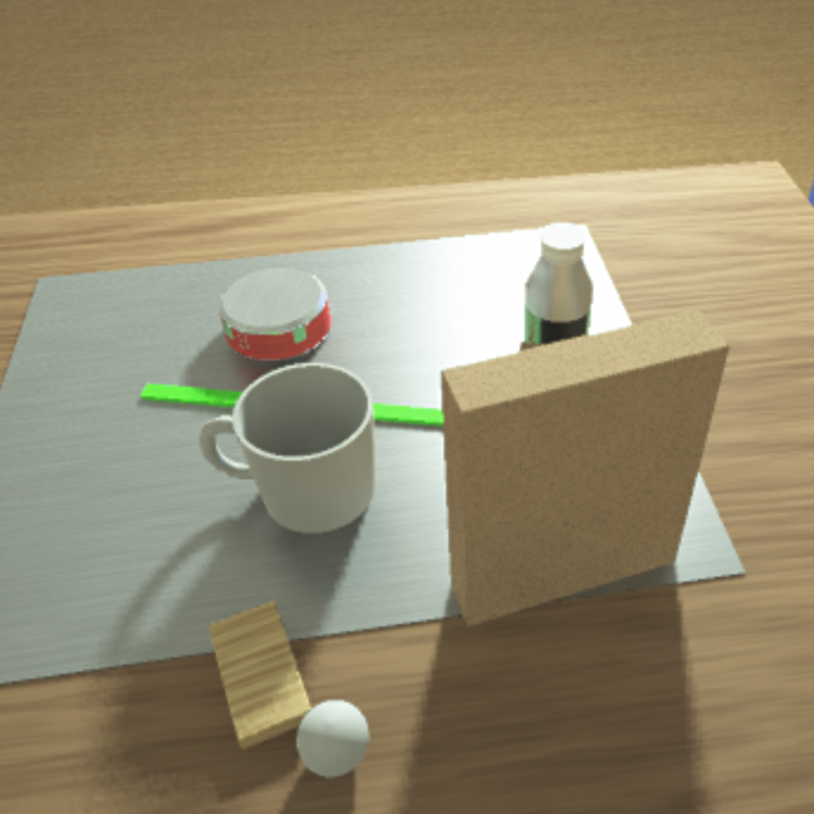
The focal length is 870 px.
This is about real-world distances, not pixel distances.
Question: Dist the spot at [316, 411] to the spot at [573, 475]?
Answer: roughly 9 inches

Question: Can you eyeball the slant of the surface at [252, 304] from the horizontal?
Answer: roughly 0°

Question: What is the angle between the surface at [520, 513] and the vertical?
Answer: roughly 0°

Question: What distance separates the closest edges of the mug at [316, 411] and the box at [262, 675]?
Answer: roughly 2 inches

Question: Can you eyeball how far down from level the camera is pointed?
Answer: roughly 44°

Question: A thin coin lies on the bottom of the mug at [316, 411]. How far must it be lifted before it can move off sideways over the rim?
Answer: roughly 3 inches

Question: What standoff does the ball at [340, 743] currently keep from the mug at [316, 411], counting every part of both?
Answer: roughly 5 inches

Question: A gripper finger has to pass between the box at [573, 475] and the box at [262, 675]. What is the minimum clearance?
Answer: roughly 4 inches

